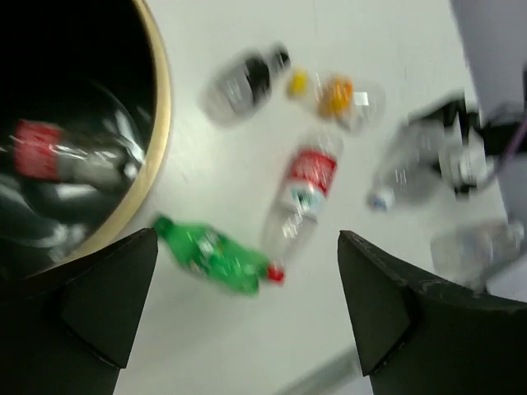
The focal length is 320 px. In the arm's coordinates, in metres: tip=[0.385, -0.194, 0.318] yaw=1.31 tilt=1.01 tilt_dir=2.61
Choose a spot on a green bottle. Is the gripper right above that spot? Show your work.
Green bottle: at (202, 250)
Where the gripper would land: (169, 227)
Offset right in the picture ≈ 0.035 m
Offset up in the picture ≈ -0.028 m
Picture right, in the arm's axes = (cos(yaw), sin(yaw)) = (cos(1.31), sin(1.31)) = (0.258, 0.966)
Picture up, in the arm's axes = (-sin(yaw), cos(yaw)) = (-0.966, 0.258)
Move = offset right · picture right + offset up · picture up = 0.035 · (0.258, 0.966) + (-0.028) · (-0.966, 0.258) = (0.036, 0.027) m
Goal = tip + move = (0.385, -0.194) + (0.036, 0.027) = (0.421, -0.167) m
Distance to move = √(0.036² + 0.027²) = 0.045 m
Lined up (within 0.02 m)? 0.045 ≥ 0.02, so no
